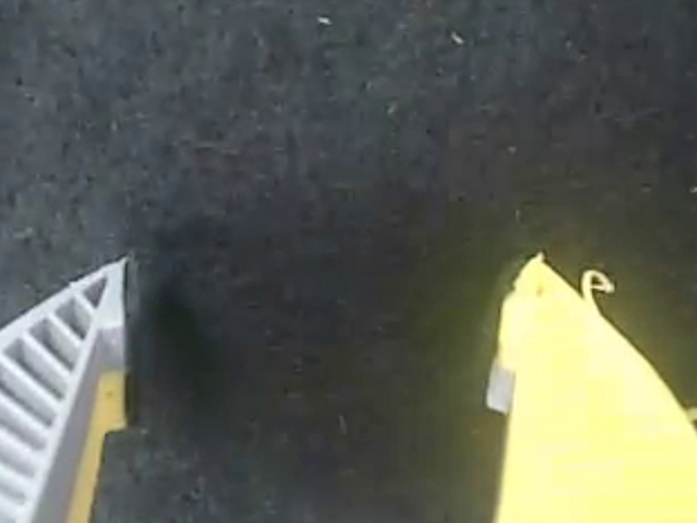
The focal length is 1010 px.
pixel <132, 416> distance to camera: 12.7 cm
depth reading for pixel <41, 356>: 10.5 cm
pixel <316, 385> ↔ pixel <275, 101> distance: 3.5 cm
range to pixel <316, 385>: 12.7 cm
